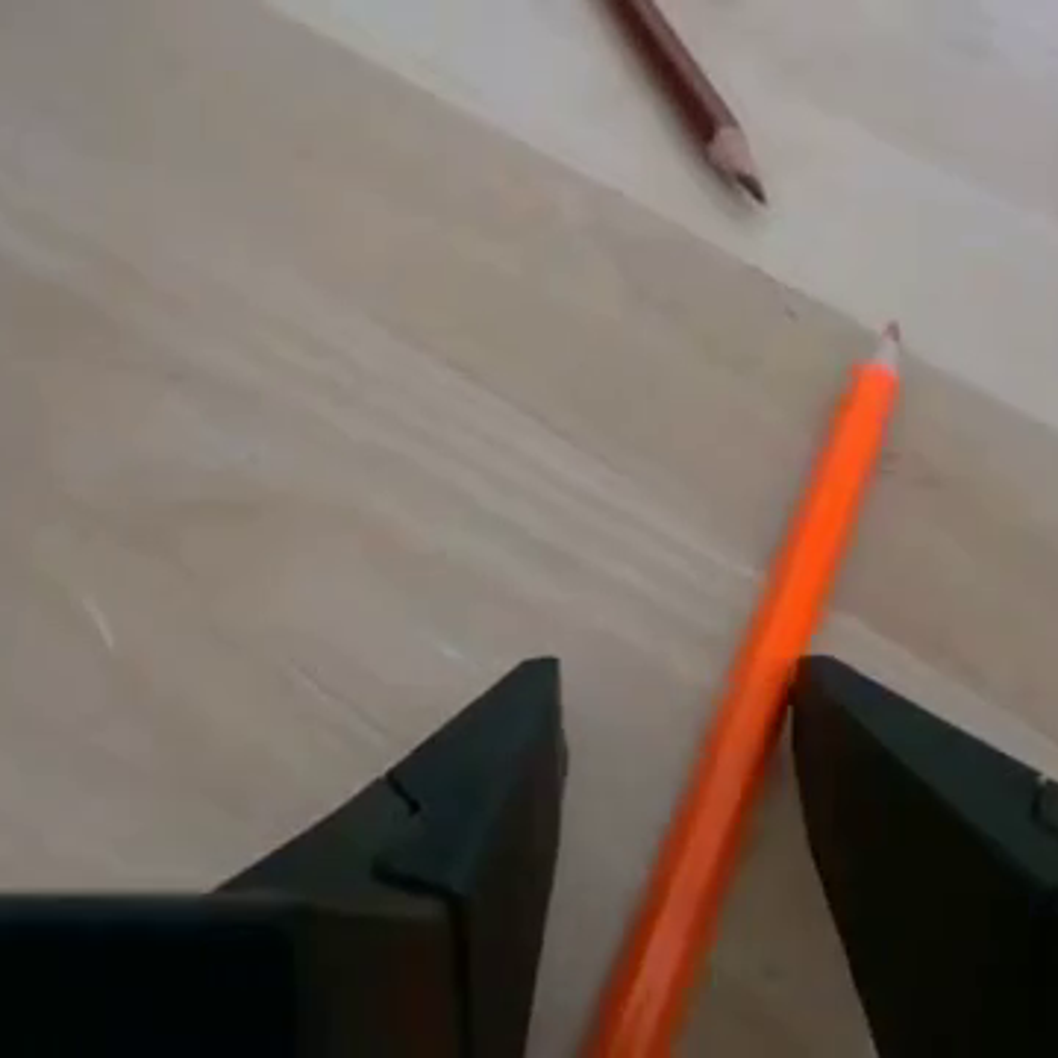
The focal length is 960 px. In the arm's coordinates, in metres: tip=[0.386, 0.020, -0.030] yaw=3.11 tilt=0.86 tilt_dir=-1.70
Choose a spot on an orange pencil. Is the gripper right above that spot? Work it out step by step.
Orange pencil: pixel (768, 636)
Going straight down, the gripper lands at: (674, 698)
Gap right in the image ≈ 0.007 m
Gap up in the image ≈ 0.002 m
Image right, in the arm's axes = (cos(yaw), sin(yaw)) = (cos(3.11), sin(3.11)) = (-1.000, 0.032)
Image up, in the arm's axes = (-sin(yaw), cos(yaw)) = (-0.032, -1.000)
Move = gap right × image right + gap up × image up = 0.007 × (-1.000, 0.032) + 0.002 × (-0.032, -1.000) = (-0.007, -0.002) m
Target = tip + move = (0.386, 0.020) + (-0.007, -0.002) = (0.379, 0.018) m
Distance to move = √((-0.007)² + (-0.002)²) = 0.007 m
Lined up (within 0.02 m)? 0.007 < 0.02, so yes
